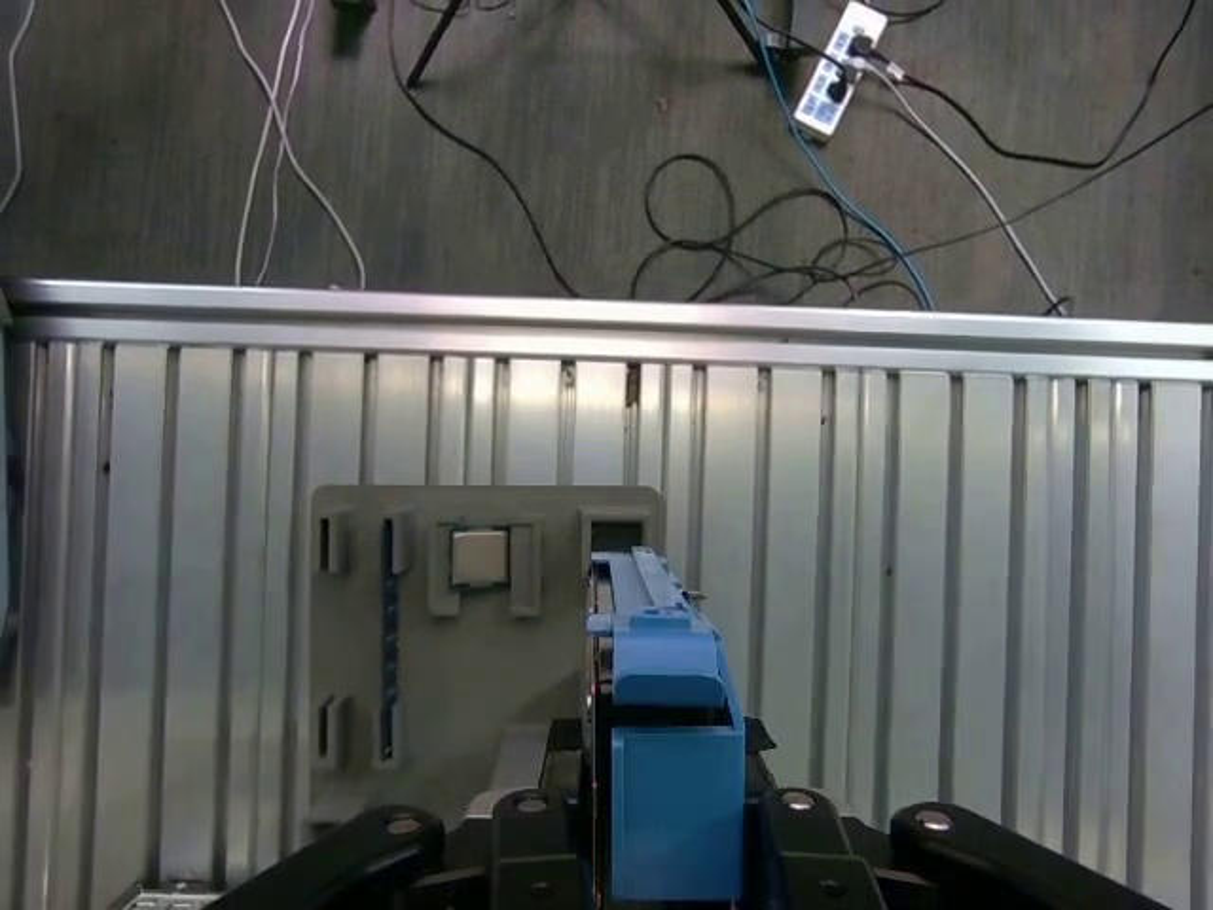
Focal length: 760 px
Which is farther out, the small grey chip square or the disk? small grey chip square
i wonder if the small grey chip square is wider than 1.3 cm Yes
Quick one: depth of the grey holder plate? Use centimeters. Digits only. 44.6
